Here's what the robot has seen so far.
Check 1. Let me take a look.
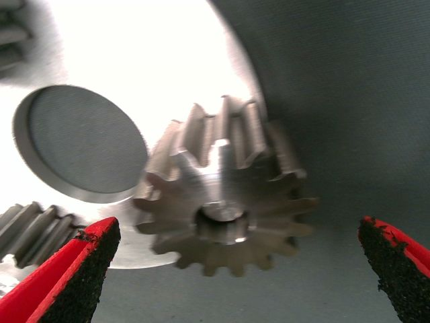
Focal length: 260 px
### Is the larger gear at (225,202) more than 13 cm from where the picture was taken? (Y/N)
N

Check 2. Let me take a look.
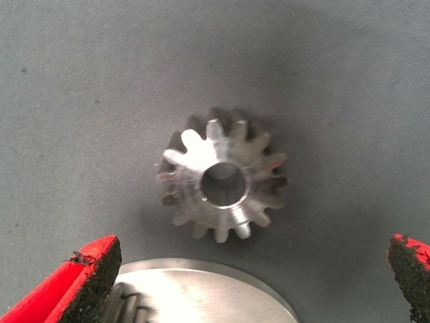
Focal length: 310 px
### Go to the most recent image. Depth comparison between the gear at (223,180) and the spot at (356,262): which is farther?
spot at (356,262)

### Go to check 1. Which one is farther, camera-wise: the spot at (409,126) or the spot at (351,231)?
spot at (351,231)

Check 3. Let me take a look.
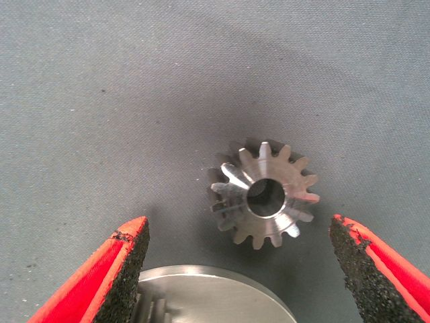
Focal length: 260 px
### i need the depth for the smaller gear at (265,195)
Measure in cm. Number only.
10.7

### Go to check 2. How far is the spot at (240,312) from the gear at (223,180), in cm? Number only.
6.6

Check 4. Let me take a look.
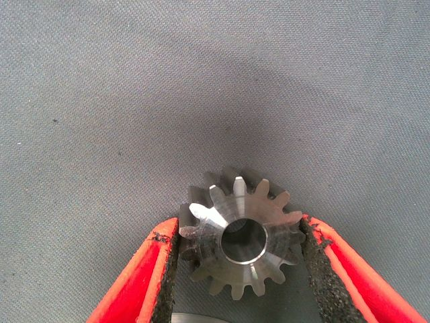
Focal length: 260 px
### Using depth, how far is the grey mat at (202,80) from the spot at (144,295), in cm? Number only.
7.2

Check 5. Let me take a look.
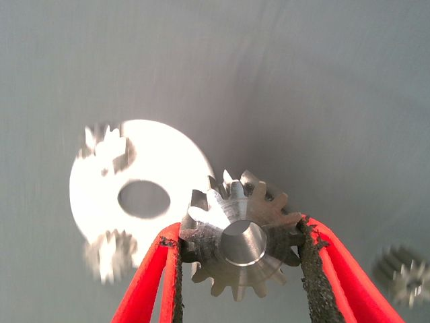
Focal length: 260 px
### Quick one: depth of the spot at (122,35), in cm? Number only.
20.4

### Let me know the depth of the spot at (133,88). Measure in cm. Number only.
21.6

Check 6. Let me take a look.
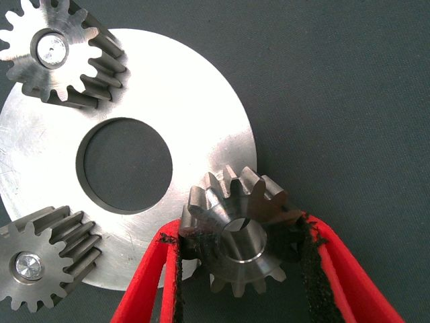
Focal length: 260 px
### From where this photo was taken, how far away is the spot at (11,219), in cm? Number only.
13.7

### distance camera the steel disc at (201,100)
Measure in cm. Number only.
13.0

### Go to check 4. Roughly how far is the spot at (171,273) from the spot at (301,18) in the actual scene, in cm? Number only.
10.1

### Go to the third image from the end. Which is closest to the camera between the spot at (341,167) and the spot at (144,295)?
spot at (144,295)

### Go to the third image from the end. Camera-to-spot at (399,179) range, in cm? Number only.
11.0

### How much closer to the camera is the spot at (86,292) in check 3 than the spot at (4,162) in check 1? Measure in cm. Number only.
3.7

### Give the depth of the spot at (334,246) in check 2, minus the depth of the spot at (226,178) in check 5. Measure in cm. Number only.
3.9

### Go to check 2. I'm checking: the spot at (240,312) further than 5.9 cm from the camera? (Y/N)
Y

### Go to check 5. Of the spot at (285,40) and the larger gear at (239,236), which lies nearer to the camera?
larger gear at (239,236)

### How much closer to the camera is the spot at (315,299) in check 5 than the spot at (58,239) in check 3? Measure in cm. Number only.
3.8

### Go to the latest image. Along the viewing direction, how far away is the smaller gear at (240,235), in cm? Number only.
9.2

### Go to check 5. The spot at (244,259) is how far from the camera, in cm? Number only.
8.7

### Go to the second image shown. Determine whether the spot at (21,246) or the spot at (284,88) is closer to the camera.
spot at (284,88)

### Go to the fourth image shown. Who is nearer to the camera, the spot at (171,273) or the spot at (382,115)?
spot at (171,273)

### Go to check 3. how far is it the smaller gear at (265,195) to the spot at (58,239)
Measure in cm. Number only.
9.2

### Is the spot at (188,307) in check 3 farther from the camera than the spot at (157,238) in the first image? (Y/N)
Y

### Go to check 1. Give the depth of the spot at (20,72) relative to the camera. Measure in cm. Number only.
7.9

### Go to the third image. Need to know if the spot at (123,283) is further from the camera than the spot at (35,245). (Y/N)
N

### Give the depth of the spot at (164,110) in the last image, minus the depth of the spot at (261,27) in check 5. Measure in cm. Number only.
-7.2

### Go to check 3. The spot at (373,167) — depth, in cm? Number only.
11.8

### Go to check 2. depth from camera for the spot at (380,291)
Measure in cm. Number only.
13.6

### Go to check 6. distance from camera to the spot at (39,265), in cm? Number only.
11.3

